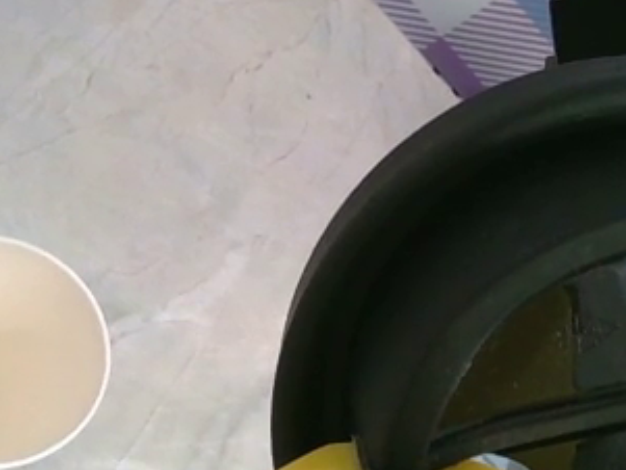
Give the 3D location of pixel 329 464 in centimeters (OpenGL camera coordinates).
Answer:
(0.2, -2.4, -8.7)

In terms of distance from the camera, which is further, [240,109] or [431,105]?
[431,105]

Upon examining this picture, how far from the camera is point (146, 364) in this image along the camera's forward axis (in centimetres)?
47.3

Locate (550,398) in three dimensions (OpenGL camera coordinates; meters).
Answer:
(0.026, -0.018, -0.088)

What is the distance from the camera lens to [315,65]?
663mm

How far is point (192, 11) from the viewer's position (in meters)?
0.595

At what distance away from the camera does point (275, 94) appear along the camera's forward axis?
2.036 ft

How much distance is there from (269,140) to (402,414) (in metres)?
0.525

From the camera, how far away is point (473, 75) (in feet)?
2.785

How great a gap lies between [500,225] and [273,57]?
0.570 metres

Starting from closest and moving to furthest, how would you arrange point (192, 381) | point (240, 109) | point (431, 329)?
1. point (431, 329)
2. point (192, 381)
3. point (240, 109)

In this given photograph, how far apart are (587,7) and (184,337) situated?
1.292ft

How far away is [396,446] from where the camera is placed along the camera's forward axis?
0.083 m

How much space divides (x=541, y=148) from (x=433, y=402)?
0.030m

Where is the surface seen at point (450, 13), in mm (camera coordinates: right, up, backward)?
(140, 225, -813)

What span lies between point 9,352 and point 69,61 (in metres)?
0.201

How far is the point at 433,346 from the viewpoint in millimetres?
81

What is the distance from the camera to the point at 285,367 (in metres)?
0.101

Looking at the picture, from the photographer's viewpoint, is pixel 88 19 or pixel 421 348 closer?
pixel 421 348

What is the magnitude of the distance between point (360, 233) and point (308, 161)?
52.8 centimetres

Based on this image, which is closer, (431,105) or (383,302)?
(383,302)

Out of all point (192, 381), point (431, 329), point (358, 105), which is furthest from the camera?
point (358, 105)

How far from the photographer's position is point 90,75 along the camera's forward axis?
1.702 ft
